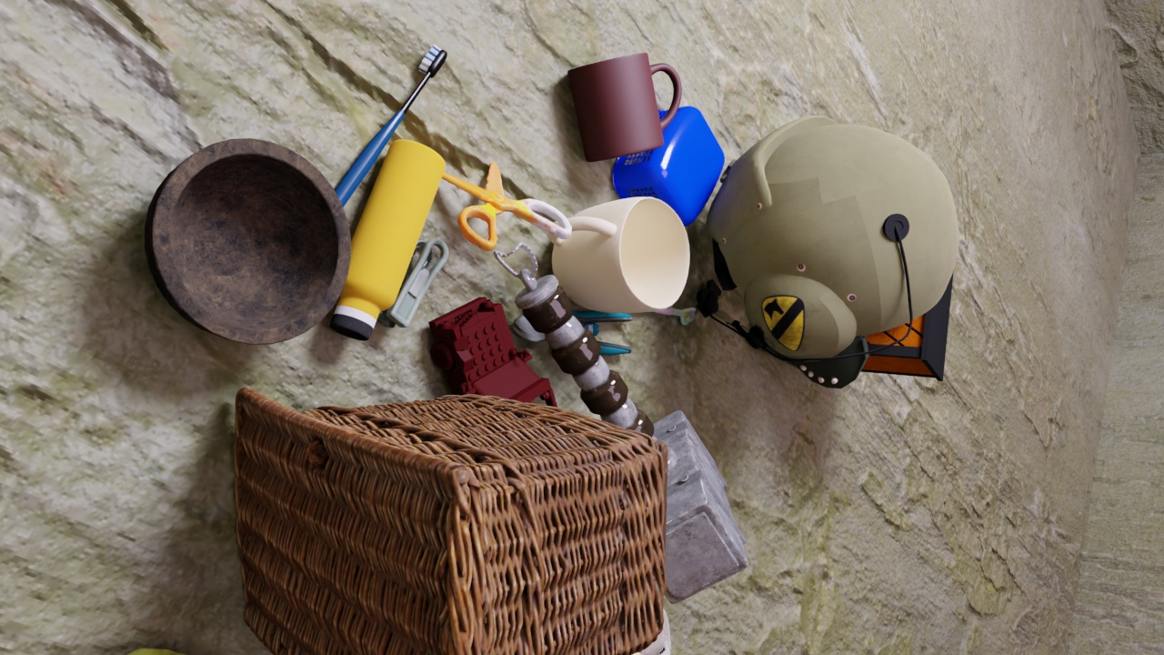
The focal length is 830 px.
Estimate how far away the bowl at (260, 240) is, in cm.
51.3
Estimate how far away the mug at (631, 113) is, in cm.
76.0
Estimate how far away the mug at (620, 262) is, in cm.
72.6
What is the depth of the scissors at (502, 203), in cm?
65.2
